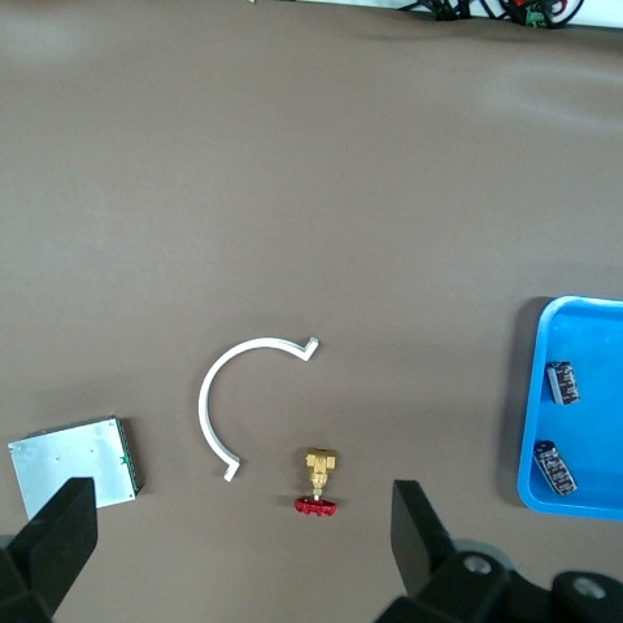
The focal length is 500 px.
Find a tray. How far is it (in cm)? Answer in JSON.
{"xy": [622, 438], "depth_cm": 62.1}
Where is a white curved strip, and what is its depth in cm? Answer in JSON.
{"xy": [304, 353], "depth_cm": 59.1}
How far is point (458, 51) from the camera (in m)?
0.600
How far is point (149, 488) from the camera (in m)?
0.622
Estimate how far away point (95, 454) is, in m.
0.581
